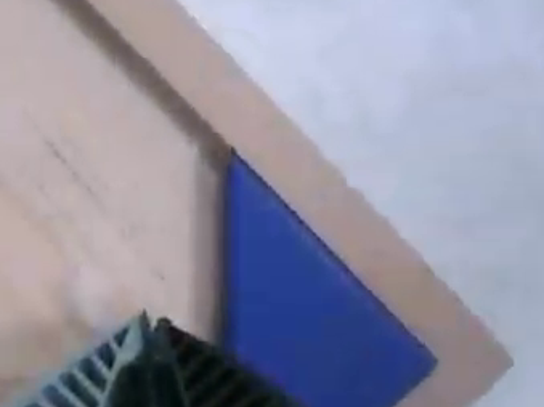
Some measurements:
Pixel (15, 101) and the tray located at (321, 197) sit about 5.2 cm from each other.
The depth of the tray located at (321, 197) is 11.7 cm.
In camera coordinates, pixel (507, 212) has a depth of 13.1 cm.
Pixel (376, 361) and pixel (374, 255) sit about 1.7 cm from each other.
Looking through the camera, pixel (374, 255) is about 11.9 cm away.
